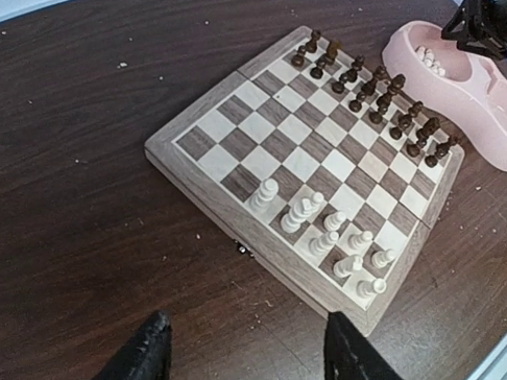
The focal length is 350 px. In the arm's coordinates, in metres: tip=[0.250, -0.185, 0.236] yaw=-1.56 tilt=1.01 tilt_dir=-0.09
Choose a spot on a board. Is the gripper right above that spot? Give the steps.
Board: at (273, 121)
Going straight down, the gripper lands at: (208, 342)
Offset right in the image ~ 0.058 m
Offset up in the image ~ 0.224 m
Image right, in the arm's axes = (cos(yaw), sin(yaw)) = (cos(-1.56), sin(-1.56)) = (0.011, -1.000)
Image up, in the arm's axes = (-sin(yaw), cos(yaw)) = (1.000, 0.011)
Move = offset right * image right + offset up * image up = 0.058 * (0.011, -1.000) + 0.224 * (1.000, 0.011) = (0.225, -0.056) m
New position = tip + move = (0.250, -0.185) + (0.225, -0.056) = (0.475, -0.241) m
Length of the move = sqrt(0.225**2 + (-0.056)**2) = 0.232 m
Lined up (within 0.02 m)? 0.232 >= 0.02, so no
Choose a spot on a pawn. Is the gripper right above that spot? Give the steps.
Pawn: at (351, 264)
Going straight down, the gripper lands at: (208, 342)
Offset right in the image ~ 0.122 m
Offset up in the image ~ 0.066 m
Image right, in the arm's axes = (cos(yaw), sin(yaw)) = (cos(-1.56), sin(-1.56)) = (0.011, -1.000)
Image up, in the arm's axes = (-sin(yaw), cos(yaw)) = (1.000, 0.011)
Move = offset right * image right + offset up * image up = 0.122 * (0.011, -1.000) + 0.066 * (1.000, 0.011) = (0.067, -0.121) m
New position = tip + move = (0.250, -0.185) + (0.067, -0.121) = (0.317, -0.306) m
Length of the move = sqrt(0.067**2 + (-0.121)**2) = 0.138 m
Lined up (within 0.02 m)? 0.138 >= 0.02, so no
